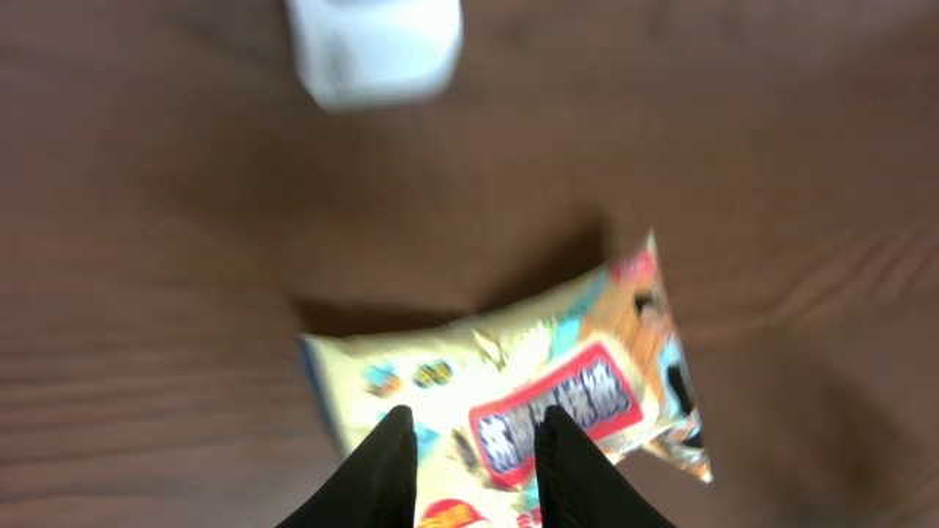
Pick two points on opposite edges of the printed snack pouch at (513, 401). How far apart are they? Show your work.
Real size: about 17.0 cm
Opposite edges: (341, 447), (682, 357)
Size in the image = sqrt((682 - 341)^2 + (447 - 357)^2) = 353 px
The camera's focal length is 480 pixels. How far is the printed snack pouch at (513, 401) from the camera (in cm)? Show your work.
Distance from the camera = focal length * real size / size in the image = 480 * 17.0 / 353 = 23.1 cm
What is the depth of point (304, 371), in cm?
24.5
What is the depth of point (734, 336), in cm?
34.4
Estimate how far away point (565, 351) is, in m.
0.236
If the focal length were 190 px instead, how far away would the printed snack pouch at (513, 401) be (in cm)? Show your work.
Distance from the camera = focal length * real size / size in the image = 190 * 17.0 / 353 = 9.2 cm
